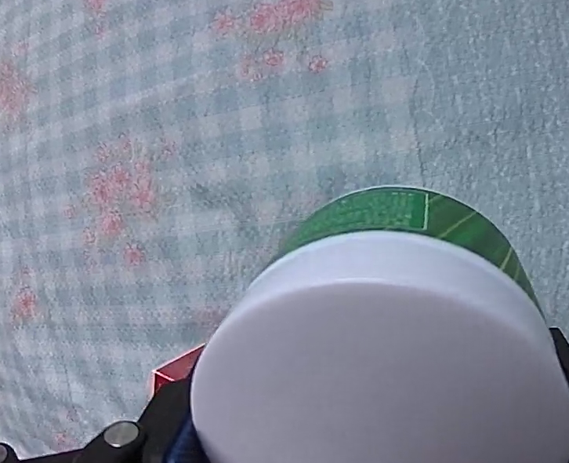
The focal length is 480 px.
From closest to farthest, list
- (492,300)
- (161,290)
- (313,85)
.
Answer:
(492,300), (313,85), (161,290)

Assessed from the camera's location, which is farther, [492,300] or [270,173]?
[270,173]

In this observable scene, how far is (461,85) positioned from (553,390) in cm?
11.7

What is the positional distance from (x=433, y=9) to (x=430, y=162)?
2.22 inches

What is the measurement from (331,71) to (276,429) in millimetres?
129

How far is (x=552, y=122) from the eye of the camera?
0.14 metres

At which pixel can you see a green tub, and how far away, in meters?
[385,384], 0.071 meters

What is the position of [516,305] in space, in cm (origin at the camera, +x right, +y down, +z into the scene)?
(3.7, 1.2, 7.1)

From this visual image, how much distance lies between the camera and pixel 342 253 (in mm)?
78

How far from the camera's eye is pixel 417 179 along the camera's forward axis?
0.526ft

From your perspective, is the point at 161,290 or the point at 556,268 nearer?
the point at 556,268

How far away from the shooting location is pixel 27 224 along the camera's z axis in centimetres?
23.2

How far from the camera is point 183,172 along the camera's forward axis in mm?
193

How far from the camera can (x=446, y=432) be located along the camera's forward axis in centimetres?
7.1

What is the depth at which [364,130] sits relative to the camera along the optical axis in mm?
165

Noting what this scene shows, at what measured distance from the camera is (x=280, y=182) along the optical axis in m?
0.18

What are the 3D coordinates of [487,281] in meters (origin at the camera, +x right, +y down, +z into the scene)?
(0.033, 0.008, 0.073)
